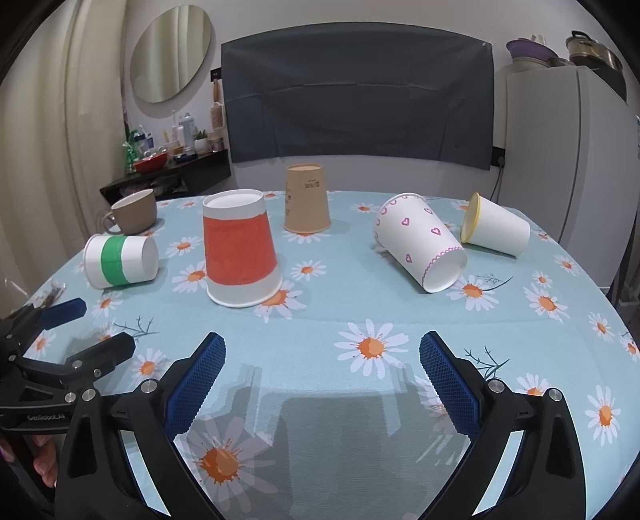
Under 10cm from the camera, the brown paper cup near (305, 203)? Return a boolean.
false
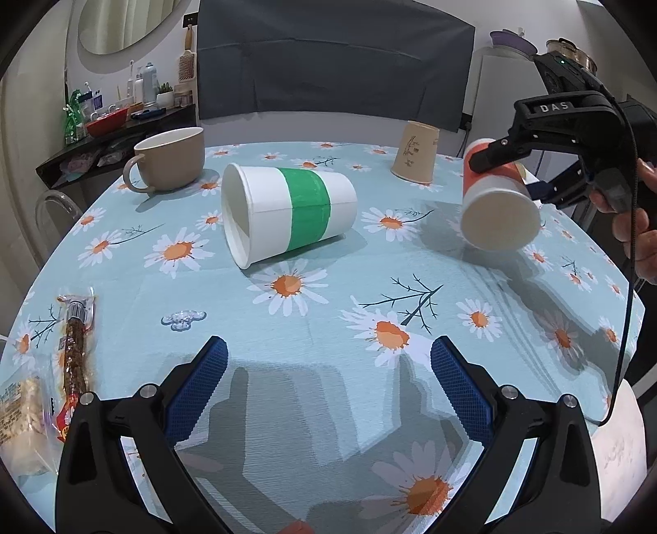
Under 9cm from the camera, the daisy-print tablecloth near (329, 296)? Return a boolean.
false
